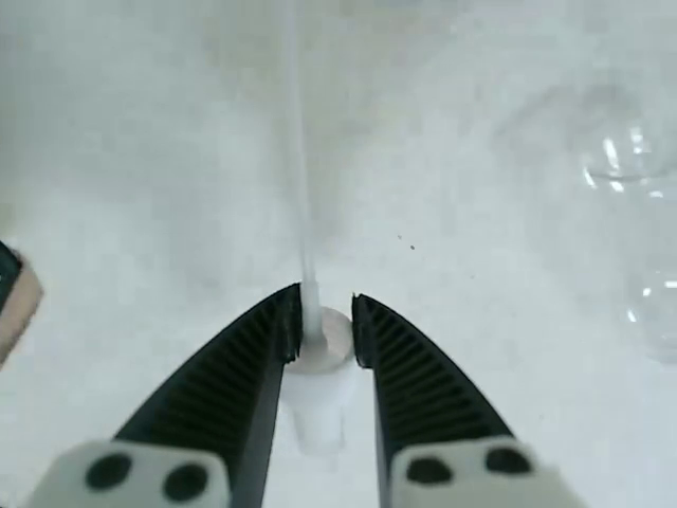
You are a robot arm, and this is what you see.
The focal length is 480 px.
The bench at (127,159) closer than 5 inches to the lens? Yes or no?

no

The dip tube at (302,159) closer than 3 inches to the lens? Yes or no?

no

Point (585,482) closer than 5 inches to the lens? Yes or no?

no

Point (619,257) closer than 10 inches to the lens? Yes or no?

yes

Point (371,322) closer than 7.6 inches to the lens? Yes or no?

yes

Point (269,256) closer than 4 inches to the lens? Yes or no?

no

